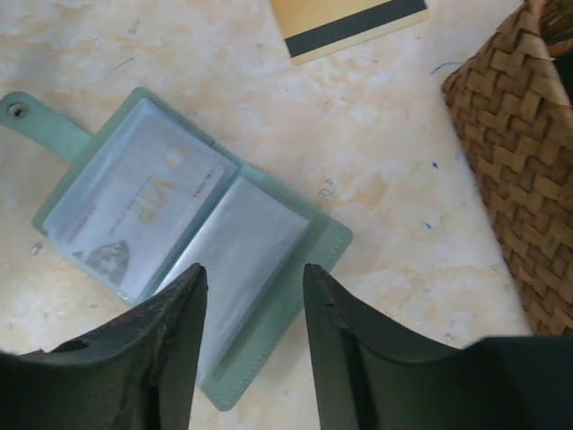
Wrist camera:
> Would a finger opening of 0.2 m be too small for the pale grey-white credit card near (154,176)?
No.
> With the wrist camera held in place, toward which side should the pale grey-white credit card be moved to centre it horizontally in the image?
Right.
